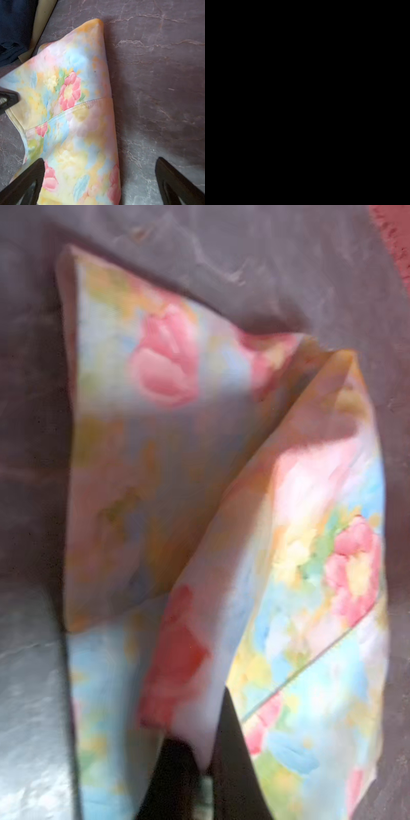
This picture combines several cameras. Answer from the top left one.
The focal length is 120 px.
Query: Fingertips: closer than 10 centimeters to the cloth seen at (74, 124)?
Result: yep
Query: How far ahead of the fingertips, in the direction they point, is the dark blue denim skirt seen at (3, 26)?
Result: About 0.231 meters, forward only.
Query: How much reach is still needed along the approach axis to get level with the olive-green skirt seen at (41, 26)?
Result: About 0.261 meters, forward only.
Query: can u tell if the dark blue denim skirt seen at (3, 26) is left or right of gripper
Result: I'm going with left.
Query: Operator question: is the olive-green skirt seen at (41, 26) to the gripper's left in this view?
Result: yep
